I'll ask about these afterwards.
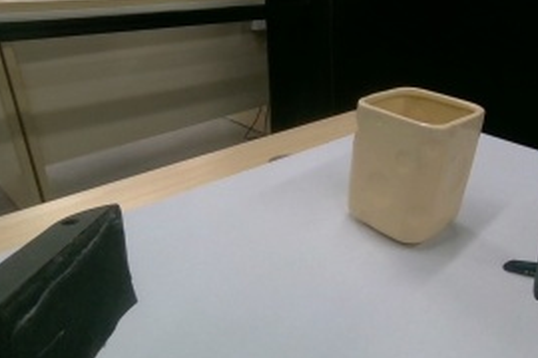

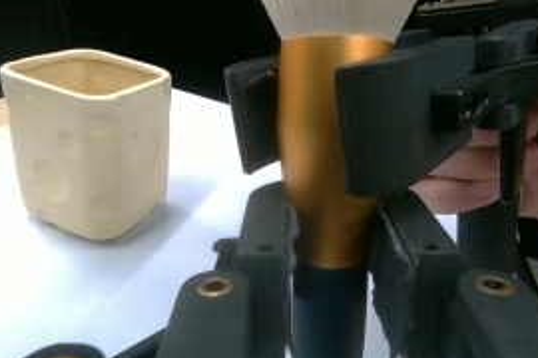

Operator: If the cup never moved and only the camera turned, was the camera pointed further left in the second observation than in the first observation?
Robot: No
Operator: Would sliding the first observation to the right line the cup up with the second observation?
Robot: No
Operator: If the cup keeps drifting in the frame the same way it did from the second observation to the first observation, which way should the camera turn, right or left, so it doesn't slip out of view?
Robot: Right
